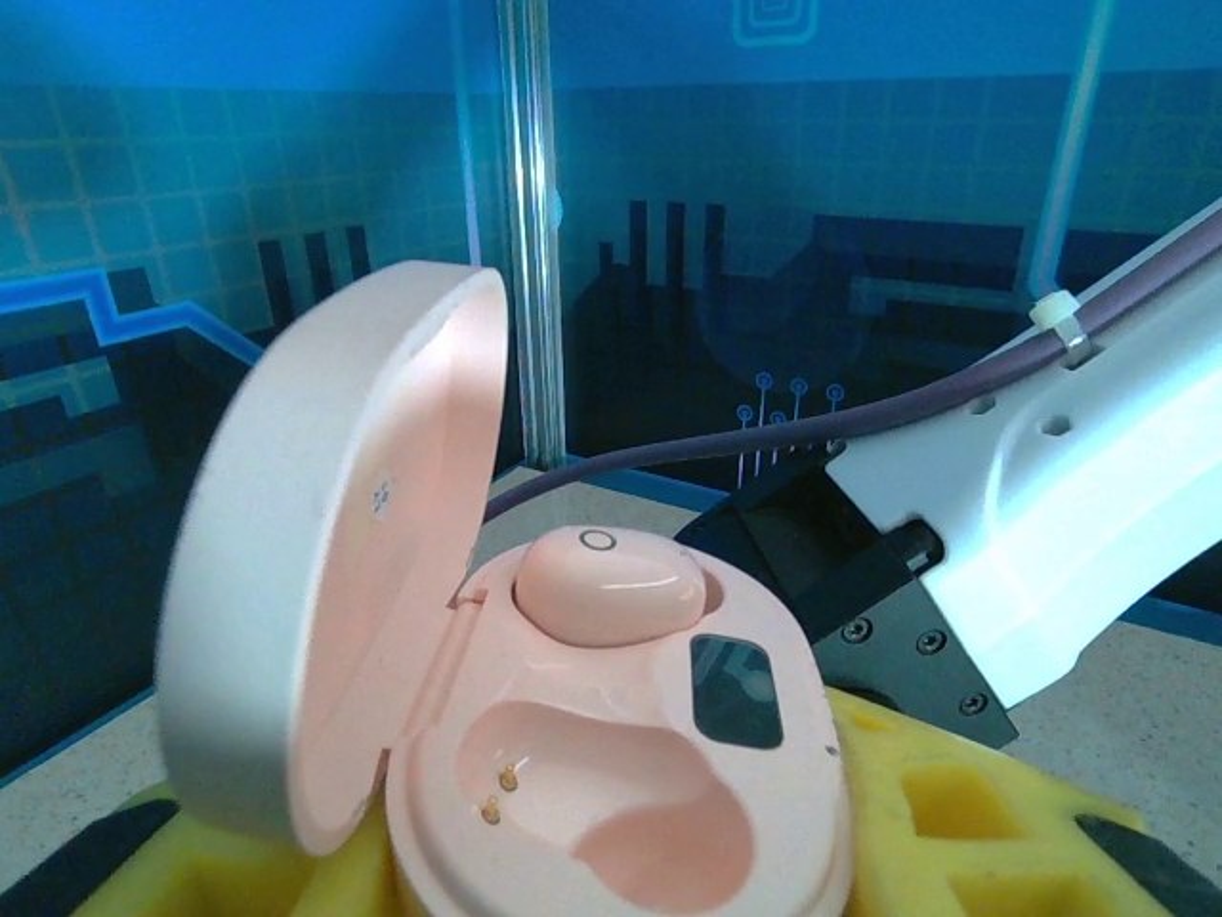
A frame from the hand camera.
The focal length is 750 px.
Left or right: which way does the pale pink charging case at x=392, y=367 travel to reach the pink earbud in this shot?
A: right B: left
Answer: A
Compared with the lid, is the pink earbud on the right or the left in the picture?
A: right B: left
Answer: A
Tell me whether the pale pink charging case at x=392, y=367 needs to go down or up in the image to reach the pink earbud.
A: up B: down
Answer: B
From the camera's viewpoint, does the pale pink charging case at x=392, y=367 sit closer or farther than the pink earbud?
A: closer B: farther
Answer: A
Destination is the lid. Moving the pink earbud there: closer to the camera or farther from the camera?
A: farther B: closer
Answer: B
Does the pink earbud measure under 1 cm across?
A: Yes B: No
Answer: B
